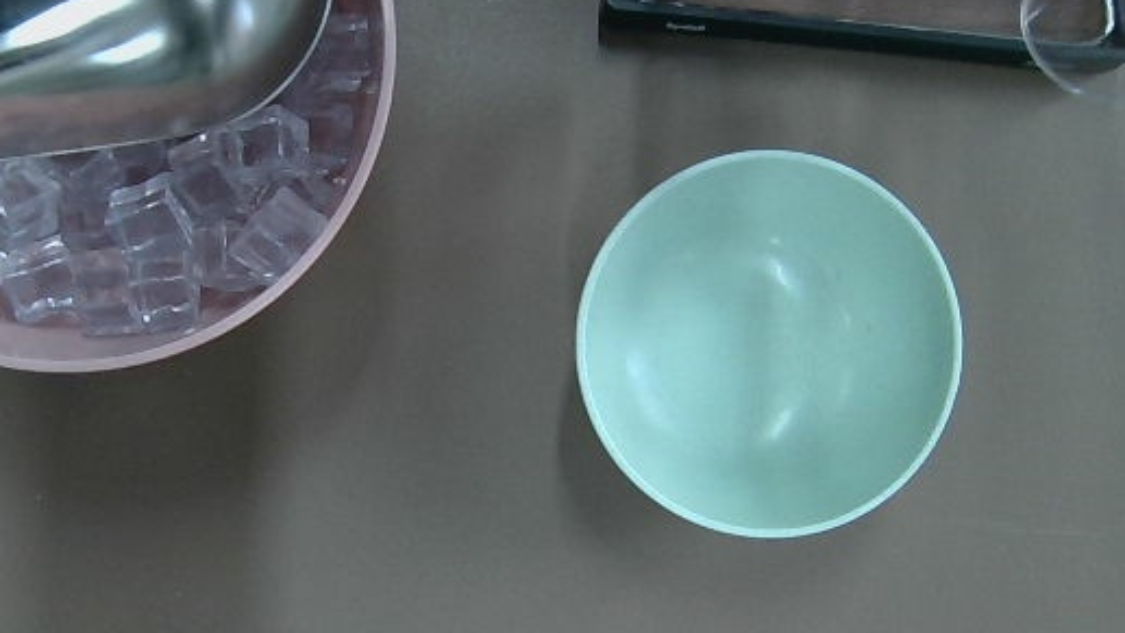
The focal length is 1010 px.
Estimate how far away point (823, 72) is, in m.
0.409
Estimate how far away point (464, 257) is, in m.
0.404
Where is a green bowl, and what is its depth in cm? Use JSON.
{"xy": [771, 325], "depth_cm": 39.9}
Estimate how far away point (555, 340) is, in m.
0.405
